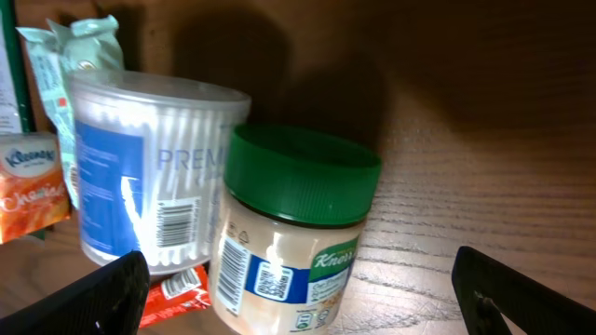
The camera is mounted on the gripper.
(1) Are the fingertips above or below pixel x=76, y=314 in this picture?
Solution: In the picture, the fingertips are above pixel x=76, y=314.
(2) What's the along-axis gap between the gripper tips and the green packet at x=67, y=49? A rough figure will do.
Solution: It's 12 centimeters.
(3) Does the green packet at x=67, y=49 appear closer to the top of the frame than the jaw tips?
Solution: Yes.
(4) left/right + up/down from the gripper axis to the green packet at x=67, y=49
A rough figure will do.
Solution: Move the gripper 13 centimeters to the left and 6 centimeters up.
